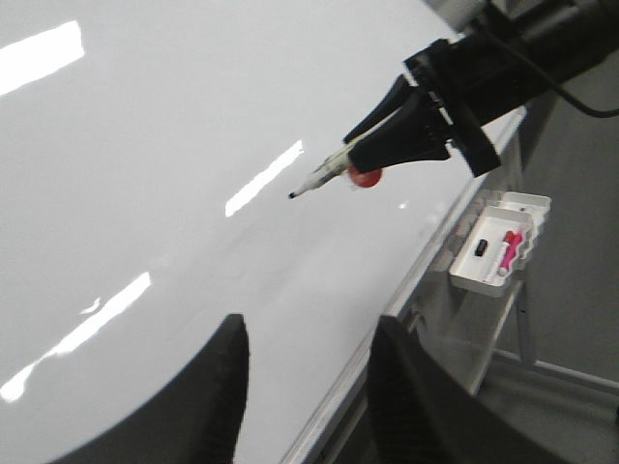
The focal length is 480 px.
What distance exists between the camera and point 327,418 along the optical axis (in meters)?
0.467

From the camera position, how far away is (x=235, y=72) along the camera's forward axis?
551 mm

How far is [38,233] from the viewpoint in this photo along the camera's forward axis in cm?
38.6

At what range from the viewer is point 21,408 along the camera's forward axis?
0.344 m

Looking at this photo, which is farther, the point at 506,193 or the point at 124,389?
the point at 506,193

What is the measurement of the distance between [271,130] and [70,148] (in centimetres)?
21.5

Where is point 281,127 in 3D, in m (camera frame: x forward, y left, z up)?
(0.564, 0.033, 0.101)

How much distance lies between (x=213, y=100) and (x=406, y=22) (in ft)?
1.344

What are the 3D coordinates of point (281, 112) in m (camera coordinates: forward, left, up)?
(0.570, 0.034, 0.120)

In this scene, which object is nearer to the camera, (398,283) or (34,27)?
(34,27)

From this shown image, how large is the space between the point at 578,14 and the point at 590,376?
1268 millimetres

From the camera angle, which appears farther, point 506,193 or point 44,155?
point 506,193

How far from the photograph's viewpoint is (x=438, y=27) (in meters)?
0.827

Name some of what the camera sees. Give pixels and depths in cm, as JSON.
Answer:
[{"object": "whiteboard", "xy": [146, 193], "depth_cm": 44.7}]

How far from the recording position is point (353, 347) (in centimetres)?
51.8

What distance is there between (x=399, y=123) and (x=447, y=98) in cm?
3.5

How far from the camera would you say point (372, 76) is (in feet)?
2.247

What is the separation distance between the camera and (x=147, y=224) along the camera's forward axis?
0.437 m
